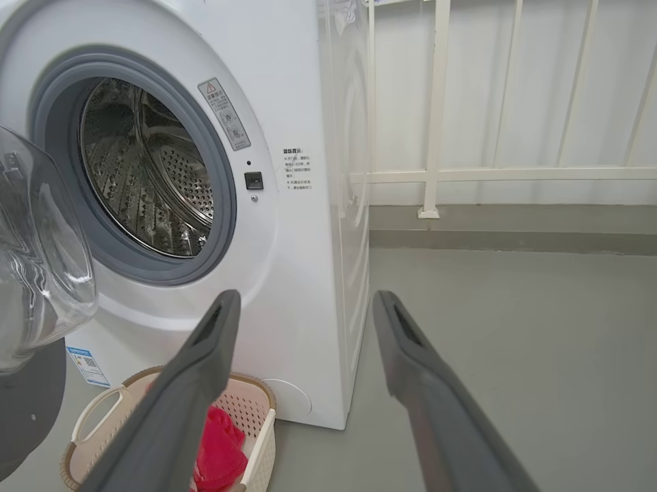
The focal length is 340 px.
Ranking pixel (210, 449) and pixel (534, 383) by depth, the farther comes out as pixel (534, 383).
Going straight from pixel (224, 229) to pixel (447, 413) covers 44.5 cm.
The range from the camera to pixel (408, 262) is 124.8 cm.
The real-world distance between pixel (534, 383) and pixel (291, 72) is approximately 74.8 cm.
In camera coordinates, pixel (224, 229) has a depth of 47.3 cm.
